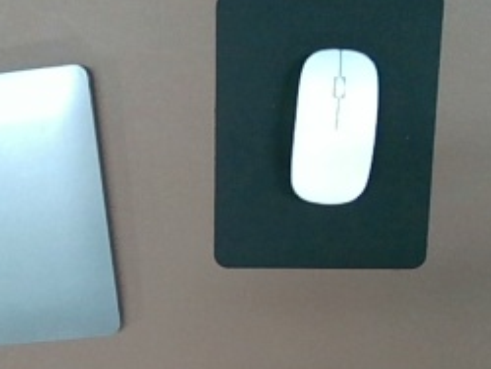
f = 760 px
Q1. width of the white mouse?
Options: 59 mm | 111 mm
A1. 59 mm

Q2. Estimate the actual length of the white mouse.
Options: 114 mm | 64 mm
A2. 114 mm

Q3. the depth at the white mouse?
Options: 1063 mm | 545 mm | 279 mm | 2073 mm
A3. 545 mm

